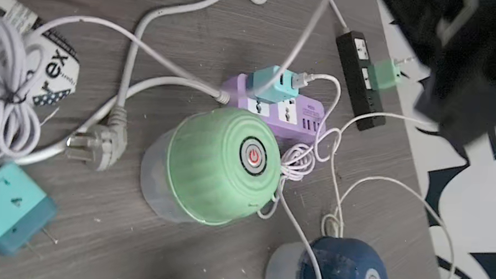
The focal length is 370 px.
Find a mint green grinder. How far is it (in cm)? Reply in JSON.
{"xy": [210, 165], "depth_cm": 26.8}
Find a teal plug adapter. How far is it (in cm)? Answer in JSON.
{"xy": [7, 209], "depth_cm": 24.0}
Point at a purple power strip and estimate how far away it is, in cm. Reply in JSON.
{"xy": [291, 117], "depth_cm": 47.1}
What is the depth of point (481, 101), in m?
0.139
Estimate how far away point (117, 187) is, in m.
0.323
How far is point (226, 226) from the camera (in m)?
0.399
